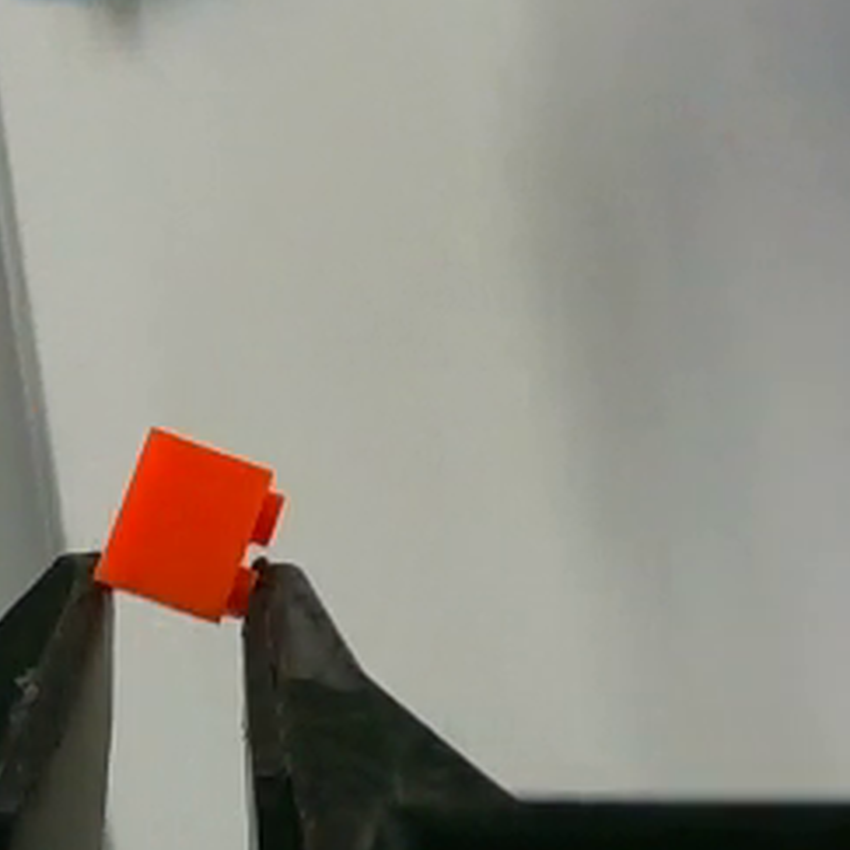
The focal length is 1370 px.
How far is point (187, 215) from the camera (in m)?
0.506
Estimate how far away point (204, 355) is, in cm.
50.5
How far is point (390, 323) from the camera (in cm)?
41.7
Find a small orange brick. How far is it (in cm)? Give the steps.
Location: (201, 505)
Edges: (166, 604), (223, 453)
Size in the image = √((223 - 166)² + (604 - 453)²) = 161 px
True size ≈ 1.6 cm
Depth = focal length · true size / size in the image = 1370 · 1.6 / 161 = 13.6 cm
